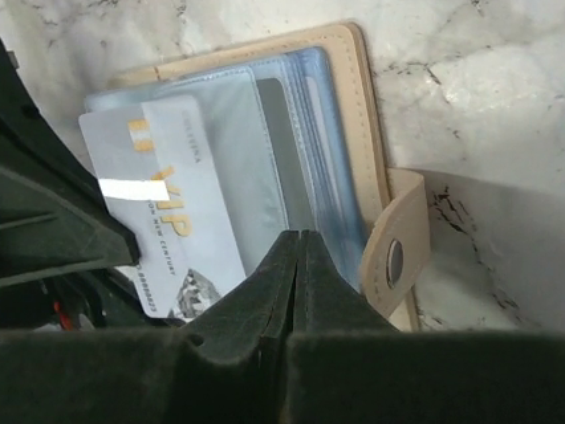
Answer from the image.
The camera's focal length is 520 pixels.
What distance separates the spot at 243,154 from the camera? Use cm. 17.0 cm
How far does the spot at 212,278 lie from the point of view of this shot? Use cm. 20.3 cm
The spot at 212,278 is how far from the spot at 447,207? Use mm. 101 mm
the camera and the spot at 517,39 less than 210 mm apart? yes
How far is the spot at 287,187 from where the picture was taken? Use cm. 16.3 cm
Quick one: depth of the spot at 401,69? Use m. 0.128 m
